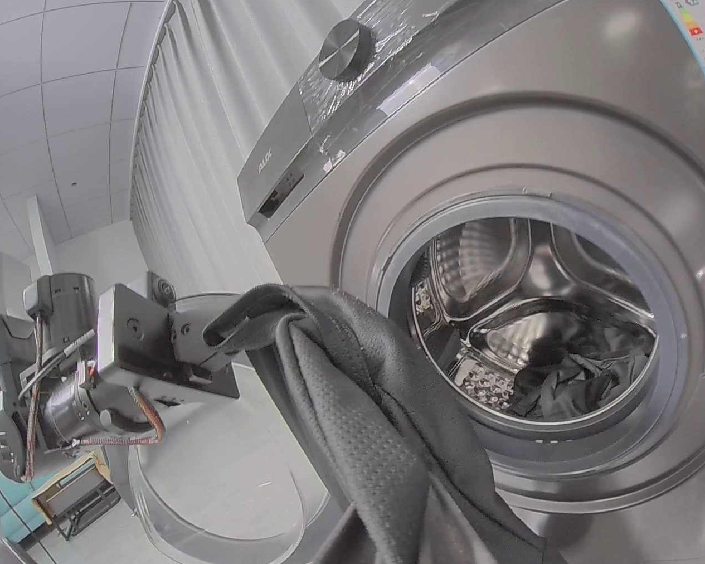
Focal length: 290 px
Between the spot at 607,431 and the spot at 202,136, the object deeper in the scene is the spot at 202,136.
The straight-line distance between the spot at 390,136 and the spot at 563,131 is 141 mm.
Along the camera's viewing axis, the spot at 390,136 is 244 mm out.
In the real scene, the spot at 457,170 and the spot at 304,222 are separated by 203 mm, point to point.
Going straight from the spot at 202,136 to the spot at 159,264 covers 2109 mm.
Between the spot at 159,264 and the spot at 457,170, the one lying at greater depth is the spot at 159,264.
